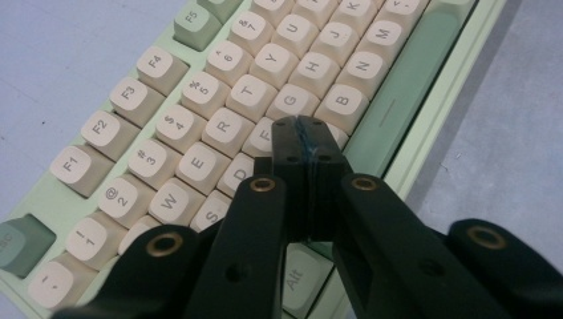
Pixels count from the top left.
Can you estimate how wide one of the keys actually is in millimeters? Reply in plain English.
I'd put it at 17 mm.
Distance of the keys from the lens in millimeters? Reply in plain English.
Around 125 mm.
